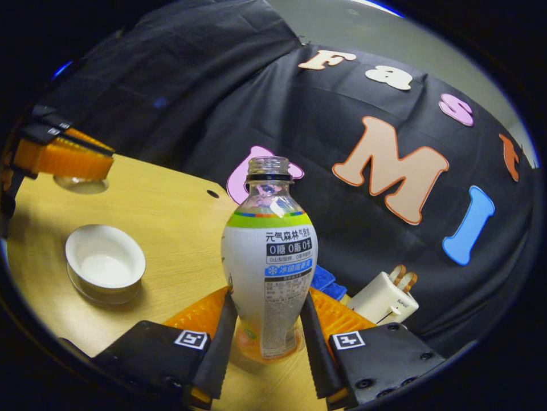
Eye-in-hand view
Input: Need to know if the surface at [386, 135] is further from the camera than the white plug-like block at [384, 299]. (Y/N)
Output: Y
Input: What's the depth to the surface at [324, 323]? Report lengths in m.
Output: 0.085 m
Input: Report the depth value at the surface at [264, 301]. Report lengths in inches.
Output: 3.7 in
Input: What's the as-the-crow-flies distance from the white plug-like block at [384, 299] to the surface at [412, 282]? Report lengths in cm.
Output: 10.0 cm
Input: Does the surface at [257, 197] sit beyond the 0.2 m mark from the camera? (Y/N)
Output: N
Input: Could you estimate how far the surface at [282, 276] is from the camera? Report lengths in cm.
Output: 8.8 cm
